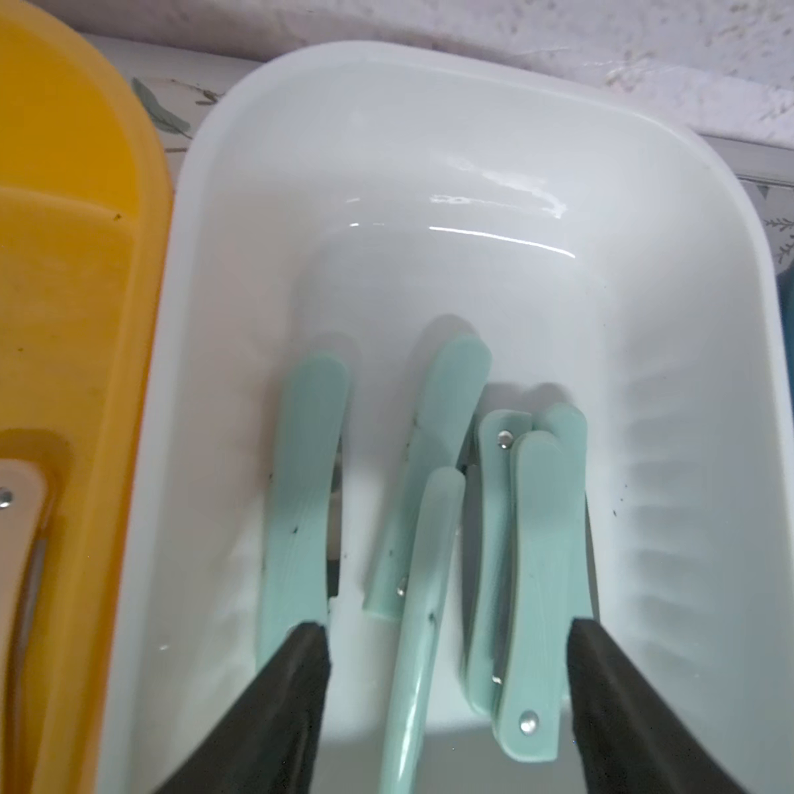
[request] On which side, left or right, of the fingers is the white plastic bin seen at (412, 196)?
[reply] left
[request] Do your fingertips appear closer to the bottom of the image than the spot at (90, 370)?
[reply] yes
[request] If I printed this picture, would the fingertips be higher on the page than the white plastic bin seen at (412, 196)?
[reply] no
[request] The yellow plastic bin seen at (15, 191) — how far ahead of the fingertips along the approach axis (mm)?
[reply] about 92 mm
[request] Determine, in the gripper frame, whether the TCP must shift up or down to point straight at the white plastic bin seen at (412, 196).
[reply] up
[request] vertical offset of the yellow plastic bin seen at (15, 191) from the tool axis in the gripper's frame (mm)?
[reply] up by 78 mm
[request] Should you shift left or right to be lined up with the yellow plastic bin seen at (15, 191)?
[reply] left
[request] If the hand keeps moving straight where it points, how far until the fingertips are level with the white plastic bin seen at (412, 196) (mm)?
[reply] about 101 mm
